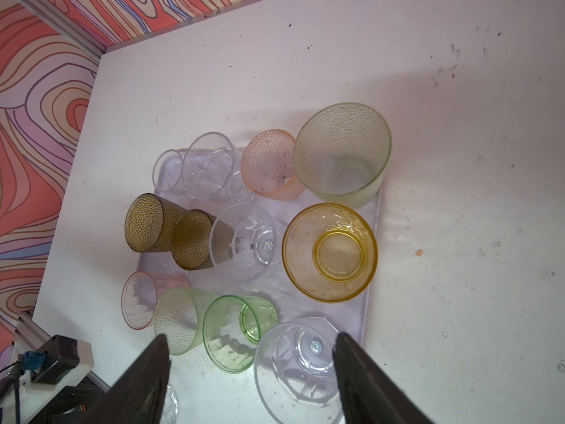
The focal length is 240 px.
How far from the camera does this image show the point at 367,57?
13.47 inches

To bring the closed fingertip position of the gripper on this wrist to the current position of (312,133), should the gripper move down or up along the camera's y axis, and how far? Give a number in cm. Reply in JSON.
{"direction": "up", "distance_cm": 12.1}

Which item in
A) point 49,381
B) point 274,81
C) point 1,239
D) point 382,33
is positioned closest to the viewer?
point 49,381

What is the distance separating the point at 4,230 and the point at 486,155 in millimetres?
936

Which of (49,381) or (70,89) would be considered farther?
(70,89)

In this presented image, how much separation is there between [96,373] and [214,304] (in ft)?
1.220

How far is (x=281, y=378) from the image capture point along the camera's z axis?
252 mm

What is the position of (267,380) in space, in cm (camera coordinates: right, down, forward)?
(-1.7, 15.3, 23.1)

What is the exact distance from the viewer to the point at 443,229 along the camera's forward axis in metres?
0.279

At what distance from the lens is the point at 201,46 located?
467 mm

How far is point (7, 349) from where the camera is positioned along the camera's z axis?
52.6 centimetres

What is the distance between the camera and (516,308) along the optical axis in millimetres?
251

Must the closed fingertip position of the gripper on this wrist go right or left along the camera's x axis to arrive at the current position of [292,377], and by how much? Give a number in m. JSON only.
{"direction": "right", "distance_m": 0.024}

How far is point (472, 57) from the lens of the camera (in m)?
0.301

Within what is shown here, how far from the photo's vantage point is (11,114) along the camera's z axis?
0.487 meters

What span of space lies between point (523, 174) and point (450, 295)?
130 millimetres

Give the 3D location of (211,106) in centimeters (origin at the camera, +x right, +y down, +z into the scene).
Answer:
(-13.5, -18.4, 42.6)

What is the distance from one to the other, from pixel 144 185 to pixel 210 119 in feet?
0.621

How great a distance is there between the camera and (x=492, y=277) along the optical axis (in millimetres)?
260

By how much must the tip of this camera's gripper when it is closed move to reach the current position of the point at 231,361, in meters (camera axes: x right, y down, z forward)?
(-0.044, 0.108, 0.169)

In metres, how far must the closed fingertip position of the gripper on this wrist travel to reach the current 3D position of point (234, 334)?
0.245

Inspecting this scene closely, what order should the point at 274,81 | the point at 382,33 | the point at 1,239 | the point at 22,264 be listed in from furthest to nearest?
the point at 22,264
the point at 1,239
the point at 274,81
the point at 382,33

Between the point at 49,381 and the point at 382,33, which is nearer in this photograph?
the point at 49,381

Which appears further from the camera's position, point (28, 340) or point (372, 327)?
point (28, 340)

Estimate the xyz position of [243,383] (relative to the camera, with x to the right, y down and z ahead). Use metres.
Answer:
(-0.056, 0.218, 0.318)

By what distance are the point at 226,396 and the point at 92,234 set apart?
1.439ft

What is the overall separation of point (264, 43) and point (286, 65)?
6.9 cm
